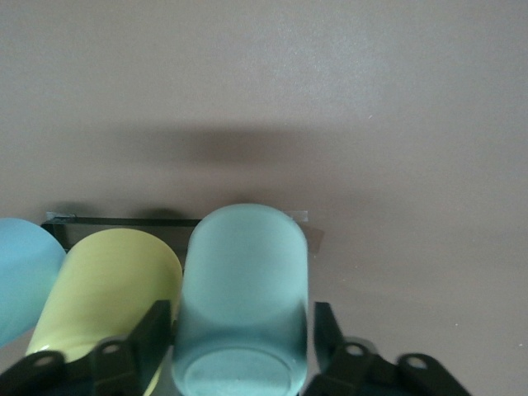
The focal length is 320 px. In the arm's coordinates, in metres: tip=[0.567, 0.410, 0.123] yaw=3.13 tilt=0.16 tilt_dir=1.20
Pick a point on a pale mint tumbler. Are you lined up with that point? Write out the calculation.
Pale mint tumbler: at (241, 342)
Going straight down, the gripper lands at: (245, 315)
Offset right in the picture ≈ 0.004 m
Offset up in the picture ≈ 0.019 m, ignoring height (the point only appears below the landing spot because of the viewpoint)
Picture right, in the arm's axes = (cos(yaw), sin(yaw)) = (cos(3.13), sin(3.13)) = (-1.000, 0.012)
Picture up, in the arm's axes = (-sin(yaw), cos(yaw)) = (-0.012, -1.000)
Move = offset right · picture right + offset up · picture up = 0.004 · (-1.000, 0.012) + 0.019 · (-0.012, -1.000) = (-0.004, -0.019) m
Goal = tip + move = (0.567, 0.410) + (-0.004, -0.019) = (0.563, 0.391) m
Distance to move = √((-0.004)² + (-0.019)²) = 0.019 m
Lined up (within 0.02 m)? 0.019 < 0.02, so yes
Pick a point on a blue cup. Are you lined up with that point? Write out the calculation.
Blue cup: at (31, 255)
Going straight down, the gripper lands at: (245, 315)
Offset right in the picture ≈ -0.131 m
Offset up in the picture ≈ 0.020 m
Picture right, in the arm's axes = (cos(yaw), sin(yaw)) = (cos(3.13), sin(3.13)) = (-1.000, 0.012)
Picture up, in the arm's axes = (-sin(yaw), cos(yaw)) = (-0.012, -1.000)
Move = offset right · picture right + offset up · picture up = -0.131 · (-1.000, 0.012) + 0.020 · (-0.012, -1.000) = (0.131, -0.022) m
Goal = tip + move = (0.567, 0.410) + (0.131, -0.022) = (0.698, 0.388) m
Distance to move = √(0.131² + (-0.022)²) = 0.133 m
Lined up (within 0.02 m)? 0.133 ≥ 0.02, so no
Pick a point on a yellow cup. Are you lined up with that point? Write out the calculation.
Yellow cup: at (120, 270)
Going straight down, the gripper lands at: (245, 315)
Offset right in the picture ≈ -0.068 m
Offset up in the picture ≈ 0.019 m
Picture right, in the arm's axes = (cos(yaw), sin(yaw)) = (cos(3.13), sin(3.13)) = (-1.000, 0.012)
Picture up, in the arm's axes = (-sin(yaw), cos(yaw)) = (-0.012, -1.000)
Move = offset right · picture right + offset up · picture up = -0.068 · (-1.000, 0.012) + 0.019 · (-0.012, -1.000) = (0.068, -0.020) m
Goal = tip + move = (0.567, 0.410) + (0.068, -0.020) = (0.635, 0.390) m
Distance to move = √(0.068² + (-0.020)²) = 0.071 m
Lined up (within 0.02 m)? 0.071 ≥ 0.02, so no
